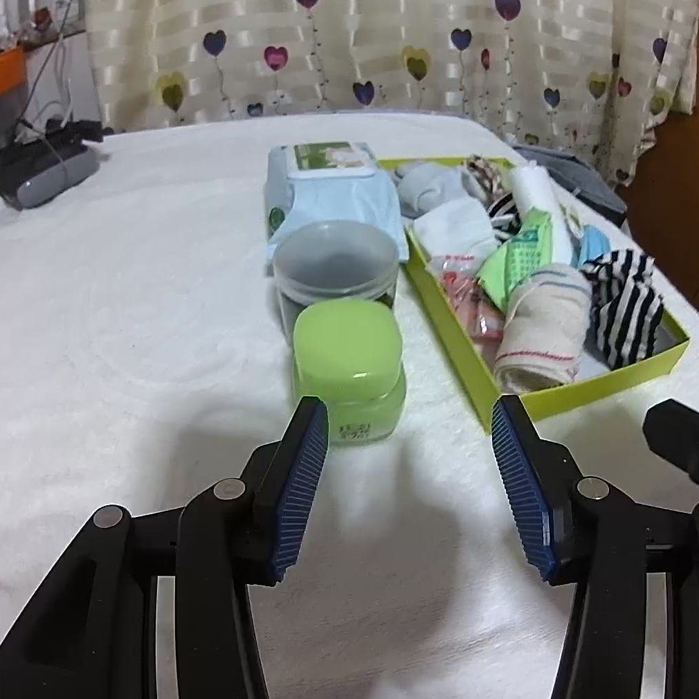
the green jar at column 348, row 345 width estimate - 46 mm
closest between the green box at column 479, row 383 and the green jar at column 348, row 345 - the green jar
length (the green jar at column 348, row 345) - 68 mm
